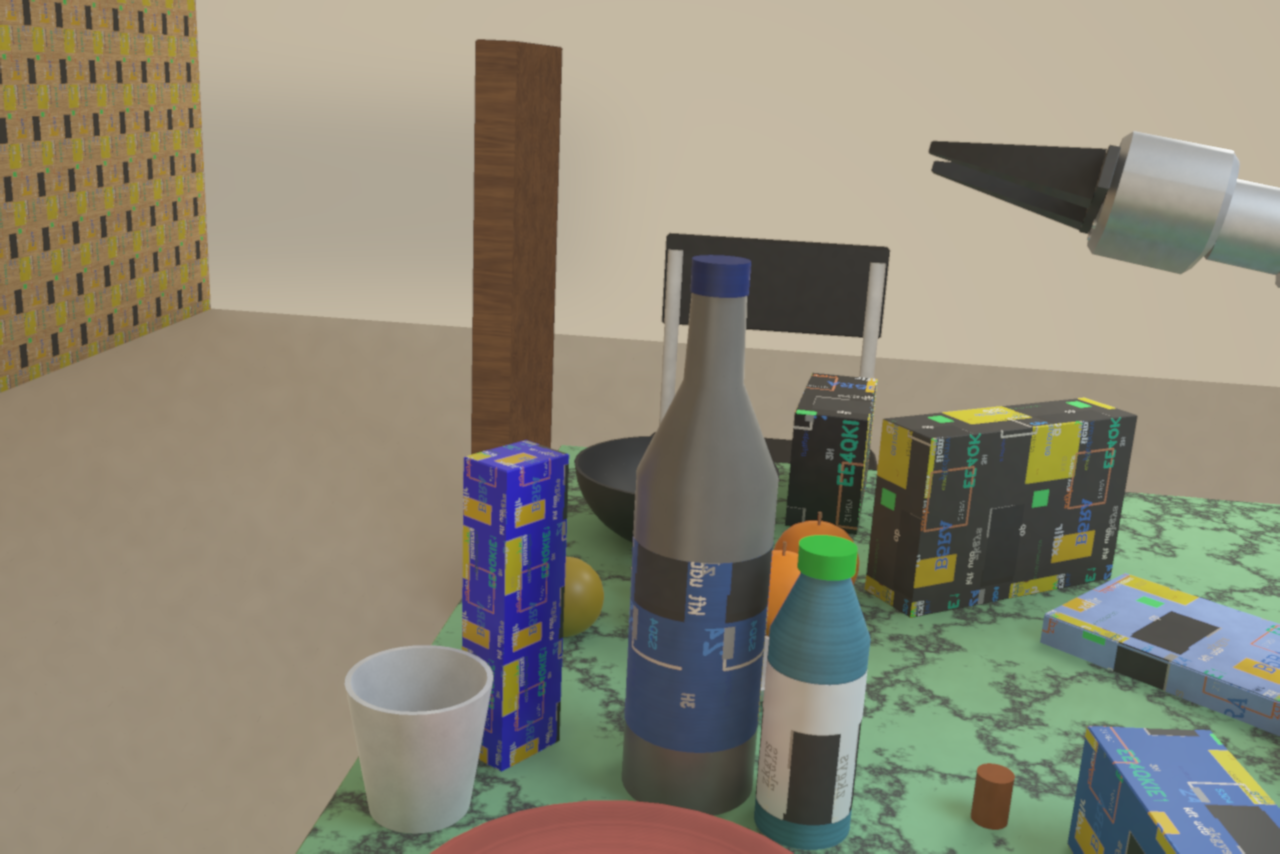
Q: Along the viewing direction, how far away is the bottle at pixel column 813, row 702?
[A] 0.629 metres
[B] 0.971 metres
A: A
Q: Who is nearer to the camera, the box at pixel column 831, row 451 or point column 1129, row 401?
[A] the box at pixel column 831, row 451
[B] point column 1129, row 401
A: A
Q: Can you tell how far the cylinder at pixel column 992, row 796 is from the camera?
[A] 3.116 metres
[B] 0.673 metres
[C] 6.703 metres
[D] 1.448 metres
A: B
